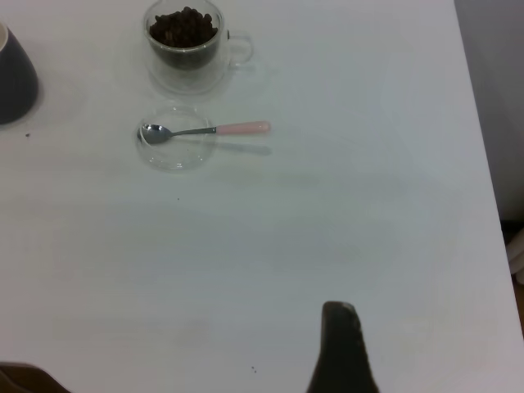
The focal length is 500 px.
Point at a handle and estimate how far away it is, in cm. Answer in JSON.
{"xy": [255, 127], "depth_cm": 55.4}
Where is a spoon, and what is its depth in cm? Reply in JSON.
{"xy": [155, 134], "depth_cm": 54.7}
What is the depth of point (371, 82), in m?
0.60
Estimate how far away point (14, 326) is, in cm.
44.4
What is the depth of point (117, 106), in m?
0.56
